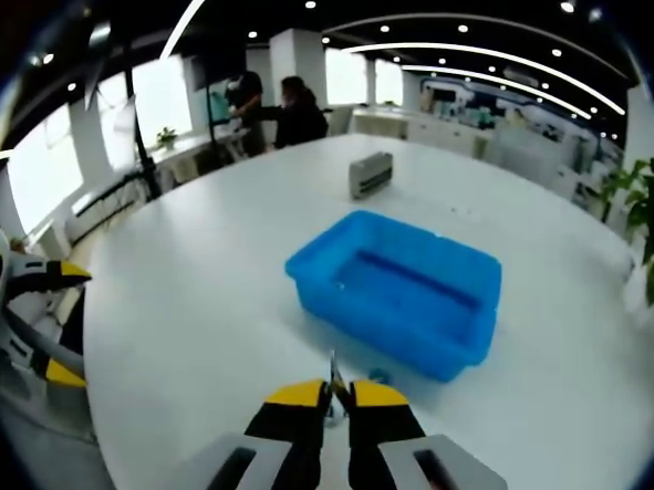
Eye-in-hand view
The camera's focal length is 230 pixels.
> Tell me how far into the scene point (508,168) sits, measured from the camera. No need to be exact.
Approximately 103 centimeters.
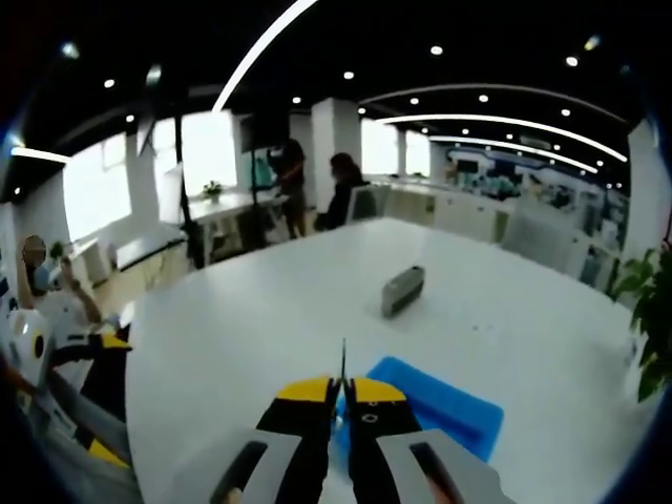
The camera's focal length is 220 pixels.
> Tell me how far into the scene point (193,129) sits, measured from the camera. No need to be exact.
Approximately 282 centimeters.
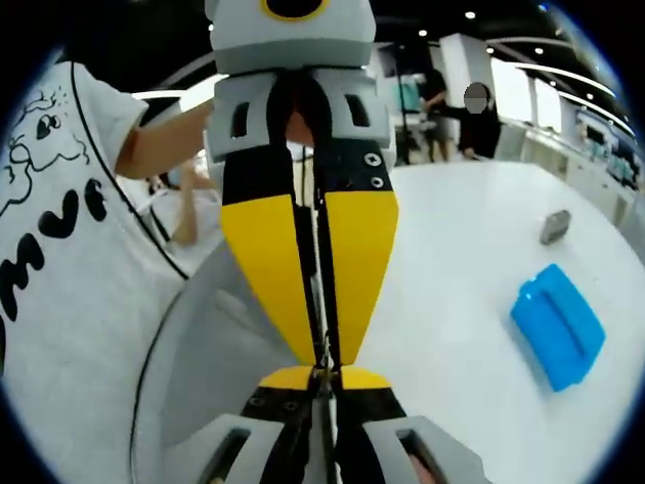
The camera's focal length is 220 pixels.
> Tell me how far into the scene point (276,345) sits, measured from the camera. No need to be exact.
Approximately 24 centimeters.
